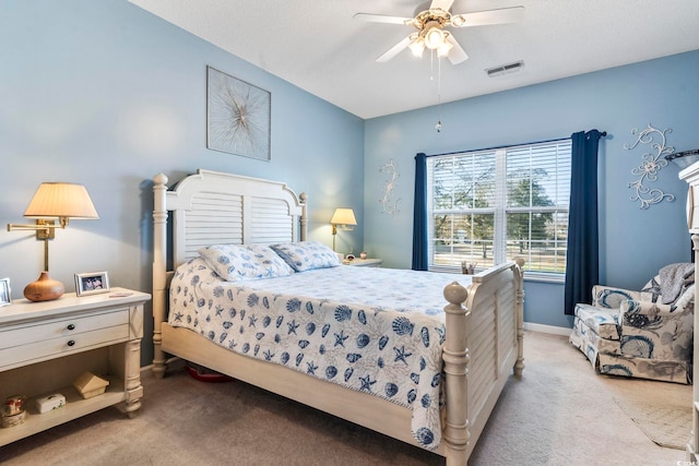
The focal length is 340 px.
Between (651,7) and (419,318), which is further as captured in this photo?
(651,7)

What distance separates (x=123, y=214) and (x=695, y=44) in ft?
16.1

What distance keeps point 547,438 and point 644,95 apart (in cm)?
330

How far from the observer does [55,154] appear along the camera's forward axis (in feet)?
6.93

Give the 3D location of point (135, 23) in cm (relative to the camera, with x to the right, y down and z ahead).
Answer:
(-157, -155, 248)

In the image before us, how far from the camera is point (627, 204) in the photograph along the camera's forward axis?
329 centimetres

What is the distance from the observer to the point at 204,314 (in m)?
2.27

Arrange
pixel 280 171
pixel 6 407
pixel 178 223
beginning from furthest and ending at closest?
pixel 280 171
pixel 178 223
pixel 6 407

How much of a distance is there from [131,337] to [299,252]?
1.46 metres

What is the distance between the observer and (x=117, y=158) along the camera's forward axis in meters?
2.39

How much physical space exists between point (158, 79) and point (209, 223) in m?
1.18

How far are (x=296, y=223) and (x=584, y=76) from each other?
3392 mm

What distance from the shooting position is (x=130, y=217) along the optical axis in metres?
2.47

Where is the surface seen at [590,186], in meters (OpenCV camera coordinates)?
(2.43, -0.47, 3.39)

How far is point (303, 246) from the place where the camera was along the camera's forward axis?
328cm

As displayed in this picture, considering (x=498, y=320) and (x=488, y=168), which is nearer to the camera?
(x=498, y=320)

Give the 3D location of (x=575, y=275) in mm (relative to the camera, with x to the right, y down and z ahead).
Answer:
(2302, 435, 3430)

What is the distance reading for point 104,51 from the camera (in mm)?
2318

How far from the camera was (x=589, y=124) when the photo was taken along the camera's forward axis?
3.46 m

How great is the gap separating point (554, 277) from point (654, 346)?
1.25 metres

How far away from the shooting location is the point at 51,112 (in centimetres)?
210

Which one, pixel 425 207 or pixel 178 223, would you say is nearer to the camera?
pixel 178 223

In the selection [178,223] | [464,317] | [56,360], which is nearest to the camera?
[464,317]
